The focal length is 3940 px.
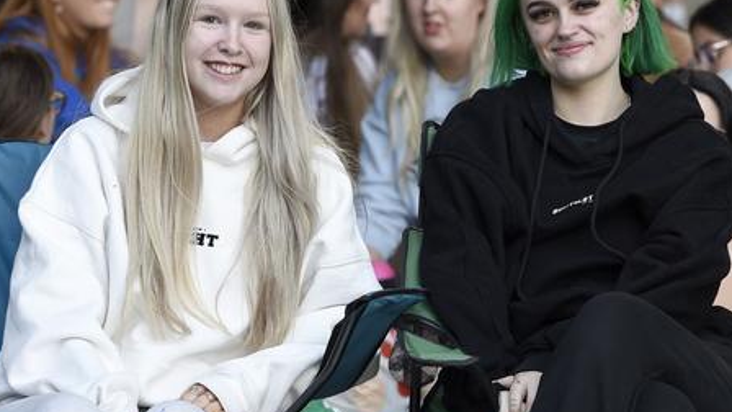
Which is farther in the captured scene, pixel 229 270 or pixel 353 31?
pixel 353 31

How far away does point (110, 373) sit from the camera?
808cm

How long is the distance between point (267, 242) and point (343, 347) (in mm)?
627

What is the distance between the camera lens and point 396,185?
12.2 m

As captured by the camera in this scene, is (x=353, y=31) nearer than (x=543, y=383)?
No

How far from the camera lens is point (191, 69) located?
8.58 m

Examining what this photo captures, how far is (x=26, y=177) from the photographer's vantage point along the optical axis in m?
8.91

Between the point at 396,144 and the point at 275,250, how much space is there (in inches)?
152

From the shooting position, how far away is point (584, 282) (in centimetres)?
853

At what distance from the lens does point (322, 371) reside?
25.8 feet

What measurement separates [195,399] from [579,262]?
40.1 inches

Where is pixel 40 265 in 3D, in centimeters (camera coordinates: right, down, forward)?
(-68, 12, 822)

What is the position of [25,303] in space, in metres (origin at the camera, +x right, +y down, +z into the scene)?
(-0.70, 0.20, 8.13)

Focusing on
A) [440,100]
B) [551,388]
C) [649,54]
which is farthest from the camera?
[440,100]

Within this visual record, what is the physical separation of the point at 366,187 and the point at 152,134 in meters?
3.91

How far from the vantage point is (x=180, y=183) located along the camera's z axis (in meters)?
8.42

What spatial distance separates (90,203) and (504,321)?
36.2 inches

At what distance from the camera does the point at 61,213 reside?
8335 mm

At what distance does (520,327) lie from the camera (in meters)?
8.49

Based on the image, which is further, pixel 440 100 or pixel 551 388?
pixel 440 100

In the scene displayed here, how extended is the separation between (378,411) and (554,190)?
6.99 ft

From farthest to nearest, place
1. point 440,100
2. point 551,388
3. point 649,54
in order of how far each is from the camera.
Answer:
point 440,100, point 649,54, point 551,388

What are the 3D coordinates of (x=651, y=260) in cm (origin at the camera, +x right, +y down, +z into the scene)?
(60, 12, 832)
